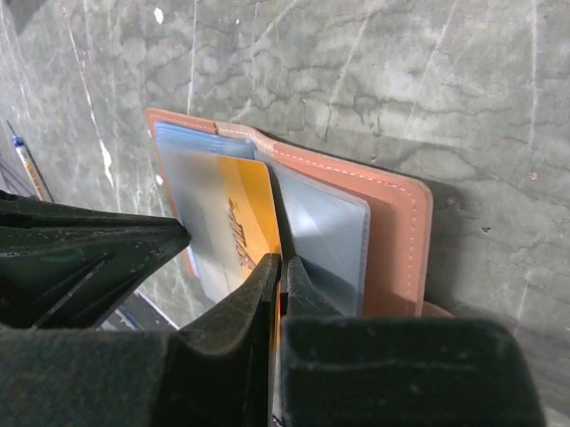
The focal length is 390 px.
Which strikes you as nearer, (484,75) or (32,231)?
(484,75)

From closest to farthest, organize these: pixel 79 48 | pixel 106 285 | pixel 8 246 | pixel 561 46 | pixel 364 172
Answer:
pixel 561 46
pixel 364 172
pixel 8 246
pixel 106 285
pixel 79 48

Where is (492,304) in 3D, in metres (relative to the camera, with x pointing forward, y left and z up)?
(0.107, -0.058, -0.025)

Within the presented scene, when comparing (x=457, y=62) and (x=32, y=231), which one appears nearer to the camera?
(x=457, y=62)

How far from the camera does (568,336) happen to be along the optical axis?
9.5 centimetres

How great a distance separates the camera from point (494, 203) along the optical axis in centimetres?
9.6

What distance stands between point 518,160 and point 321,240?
0.217 ft

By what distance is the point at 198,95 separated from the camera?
174 mm

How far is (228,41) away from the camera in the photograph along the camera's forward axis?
147mm

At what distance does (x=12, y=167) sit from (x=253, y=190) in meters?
0.631

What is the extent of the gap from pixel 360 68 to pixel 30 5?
295 mm

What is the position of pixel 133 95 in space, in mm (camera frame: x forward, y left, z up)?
(222, 85, 67)

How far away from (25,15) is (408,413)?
0.386 m

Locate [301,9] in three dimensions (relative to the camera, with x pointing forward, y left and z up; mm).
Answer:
(118, -5, 62)

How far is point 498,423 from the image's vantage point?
28 millimetres

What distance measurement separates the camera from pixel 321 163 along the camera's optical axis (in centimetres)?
12.7

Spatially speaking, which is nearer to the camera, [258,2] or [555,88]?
[555,88]

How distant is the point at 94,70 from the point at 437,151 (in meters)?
0.230

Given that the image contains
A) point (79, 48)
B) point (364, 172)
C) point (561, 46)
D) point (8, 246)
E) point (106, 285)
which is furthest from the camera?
point (79, 48)

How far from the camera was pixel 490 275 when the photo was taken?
4.10 inches

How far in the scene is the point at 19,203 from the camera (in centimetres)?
17.7

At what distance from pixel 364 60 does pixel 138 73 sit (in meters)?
0.144

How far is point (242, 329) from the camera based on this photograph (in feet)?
0.260
